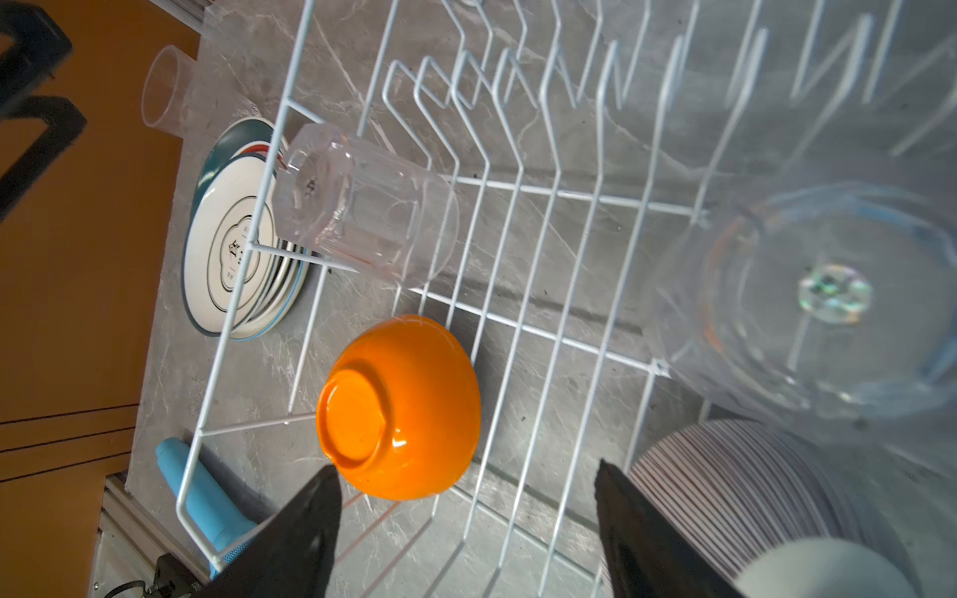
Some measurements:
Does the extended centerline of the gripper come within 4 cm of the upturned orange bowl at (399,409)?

No

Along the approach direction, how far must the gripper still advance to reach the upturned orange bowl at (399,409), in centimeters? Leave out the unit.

7.6

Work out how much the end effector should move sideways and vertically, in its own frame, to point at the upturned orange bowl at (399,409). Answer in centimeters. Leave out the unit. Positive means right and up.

-3.6, -5.1

